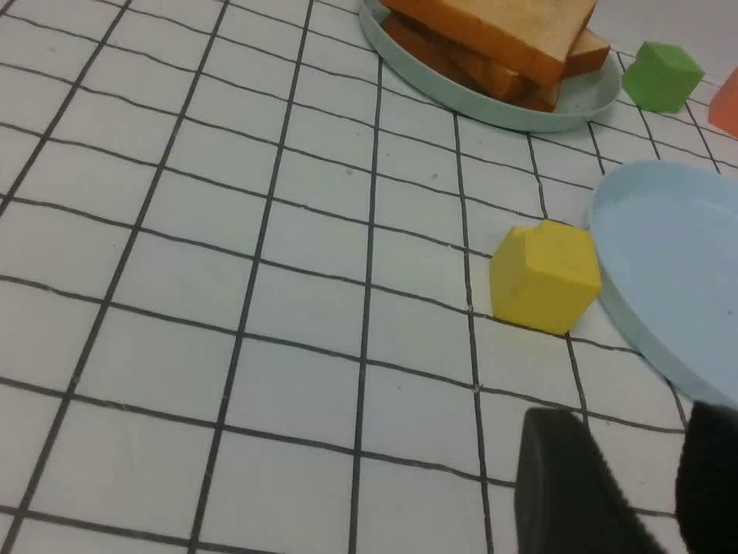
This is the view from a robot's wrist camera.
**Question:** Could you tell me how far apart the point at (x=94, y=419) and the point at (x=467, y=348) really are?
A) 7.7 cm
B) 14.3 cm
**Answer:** B

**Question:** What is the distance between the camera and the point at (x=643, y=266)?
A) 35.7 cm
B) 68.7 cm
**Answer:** A

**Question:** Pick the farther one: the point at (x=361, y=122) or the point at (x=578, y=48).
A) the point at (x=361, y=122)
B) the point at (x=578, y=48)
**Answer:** B

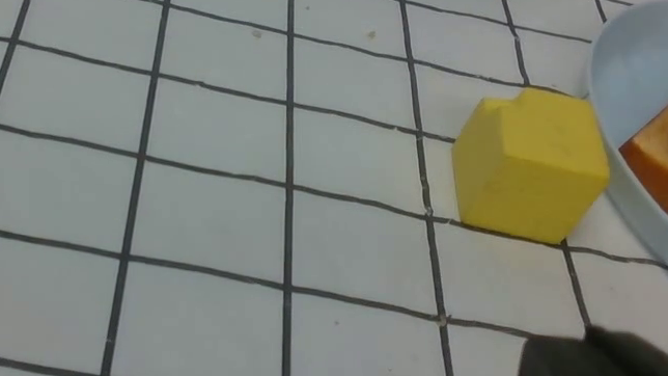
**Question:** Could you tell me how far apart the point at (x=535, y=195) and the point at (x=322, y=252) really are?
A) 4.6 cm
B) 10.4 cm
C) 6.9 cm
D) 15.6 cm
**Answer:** C

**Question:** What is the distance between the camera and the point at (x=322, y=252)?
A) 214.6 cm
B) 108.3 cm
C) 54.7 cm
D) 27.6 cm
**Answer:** D

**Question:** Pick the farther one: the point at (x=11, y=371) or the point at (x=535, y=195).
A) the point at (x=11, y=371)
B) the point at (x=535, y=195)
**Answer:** B

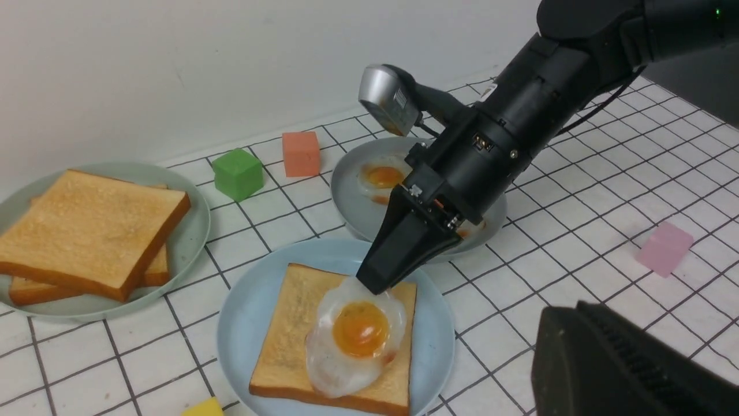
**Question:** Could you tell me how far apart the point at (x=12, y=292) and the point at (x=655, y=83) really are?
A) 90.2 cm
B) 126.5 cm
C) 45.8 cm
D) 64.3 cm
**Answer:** A

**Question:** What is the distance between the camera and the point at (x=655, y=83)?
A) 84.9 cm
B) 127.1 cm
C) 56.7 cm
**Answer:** A

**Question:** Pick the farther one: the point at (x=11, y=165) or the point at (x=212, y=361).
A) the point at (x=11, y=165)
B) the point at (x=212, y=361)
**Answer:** A

